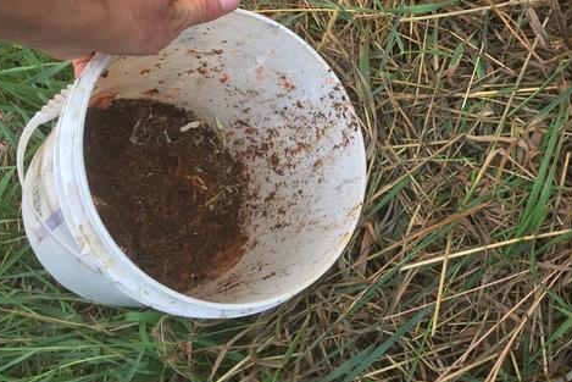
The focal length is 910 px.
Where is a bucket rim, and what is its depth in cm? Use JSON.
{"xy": [99, 228], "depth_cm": 75.5}
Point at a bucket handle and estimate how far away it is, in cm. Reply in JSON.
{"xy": [35, 125], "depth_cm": 85.7}
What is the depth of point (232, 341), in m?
0.93
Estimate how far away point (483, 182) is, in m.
0.94
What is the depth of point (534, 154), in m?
0.92
